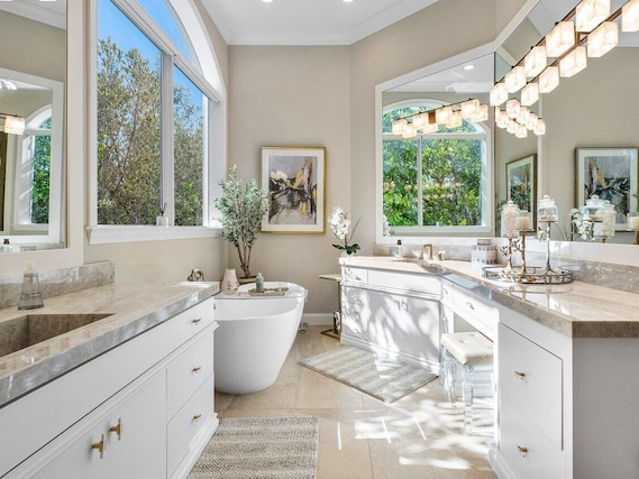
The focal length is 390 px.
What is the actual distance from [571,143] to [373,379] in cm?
207

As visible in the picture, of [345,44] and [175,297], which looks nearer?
[175,297]

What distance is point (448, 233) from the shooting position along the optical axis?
12.2 ft

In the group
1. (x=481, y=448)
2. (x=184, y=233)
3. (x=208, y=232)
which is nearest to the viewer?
(x=481, y=448)

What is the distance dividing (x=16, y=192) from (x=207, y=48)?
2.94 metres

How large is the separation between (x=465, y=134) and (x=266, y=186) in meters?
2.24

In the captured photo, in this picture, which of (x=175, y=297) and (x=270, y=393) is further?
(x=270, y=393)

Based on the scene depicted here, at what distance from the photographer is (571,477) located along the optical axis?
1182 millimetres

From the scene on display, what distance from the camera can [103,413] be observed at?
114cm

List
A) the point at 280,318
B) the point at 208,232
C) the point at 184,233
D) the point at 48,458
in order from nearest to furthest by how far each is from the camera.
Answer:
the point at 48,458
the point at 280,318
the point at 184,233
the point at 208,232

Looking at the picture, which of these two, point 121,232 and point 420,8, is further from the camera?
point 420,8

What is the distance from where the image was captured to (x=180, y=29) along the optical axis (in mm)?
3789

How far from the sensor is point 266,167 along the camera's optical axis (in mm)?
4540

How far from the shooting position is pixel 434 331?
9.89 feet

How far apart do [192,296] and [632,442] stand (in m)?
1.70

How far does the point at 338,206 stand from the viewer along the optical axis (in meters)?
4.46

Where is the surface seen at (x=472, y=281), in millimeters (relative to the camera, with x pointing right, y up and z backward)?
(866, -235, -2160)

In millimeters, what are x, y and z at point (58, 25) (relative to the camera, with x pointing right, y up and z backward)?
(-1164, 961, -1786)

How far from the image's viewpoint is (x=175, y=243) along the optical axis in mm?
3132

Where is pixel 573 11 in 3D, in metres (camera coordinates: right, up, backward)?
(1.30, 1.16, -1.93)

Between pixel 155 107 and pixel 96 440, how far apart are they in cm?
264

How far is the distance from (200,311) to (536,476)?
1596mm

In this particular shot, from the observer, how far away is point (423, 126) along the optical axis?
11.9ft
